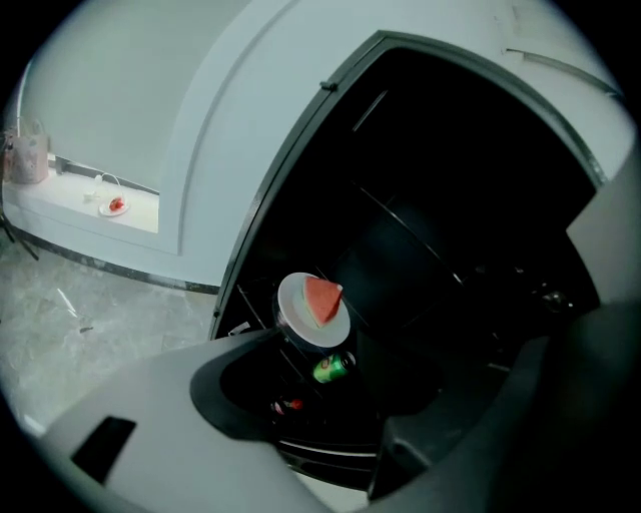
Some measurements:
Input: The red watermelon wedge at column 323, row 298 or the green can at column 331, row 369, which one's closer? Answer in a sentence.
Output: The red watermelon wedge is the nearer one.
Input: For the red watermelon wedge at column 323, row 298, is its width over 10 cm?
Output: No
Input: The green can at column 331, row 369 and the red watermelon wedge at column 323, row 298: distance? Answer in a sentence.
Output: It's about 23.6 cm.
